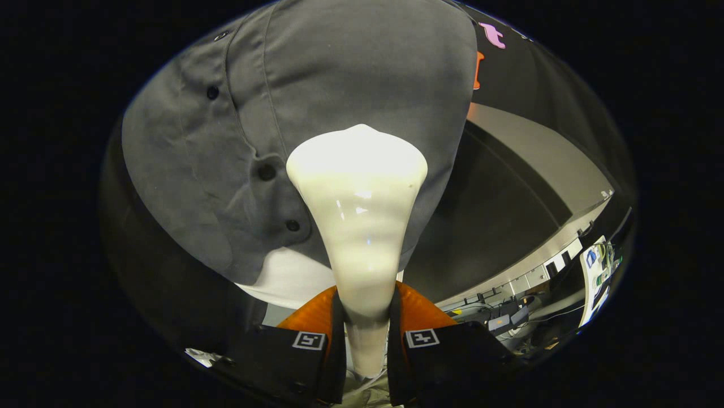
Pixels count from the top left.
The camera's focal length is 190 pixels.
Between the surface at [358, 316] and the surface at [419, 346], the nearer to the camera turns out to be the surface at [419, 346].
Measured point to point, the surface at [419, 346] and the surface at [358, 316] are 5.0 centimetres apart.
